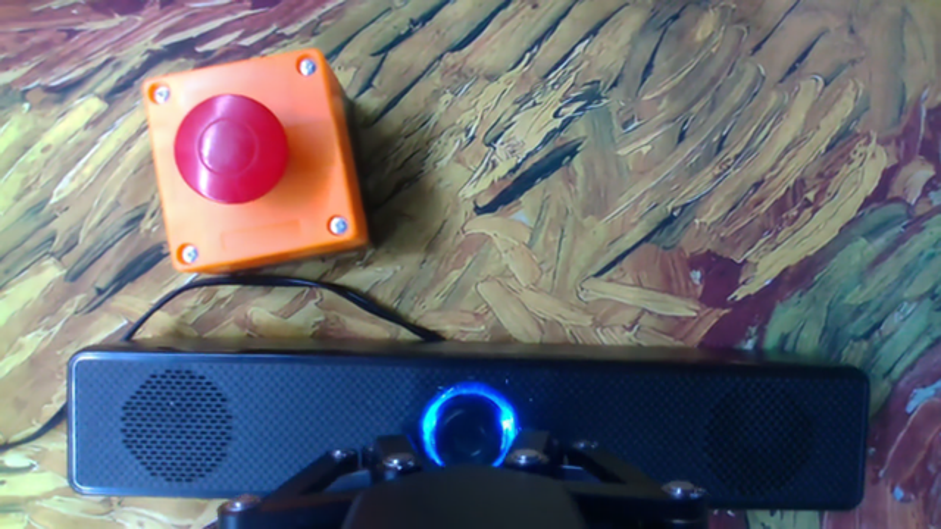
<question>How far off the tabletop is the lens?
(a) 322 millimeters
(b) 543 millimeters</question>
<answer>(a) 322 millimeters</answer>
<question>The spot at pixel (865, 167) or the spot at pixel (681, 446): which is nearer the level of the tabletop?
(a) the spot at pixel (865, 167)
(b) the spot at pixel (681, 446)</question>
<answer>(a) the spot at pixel (865, 167)</answer>
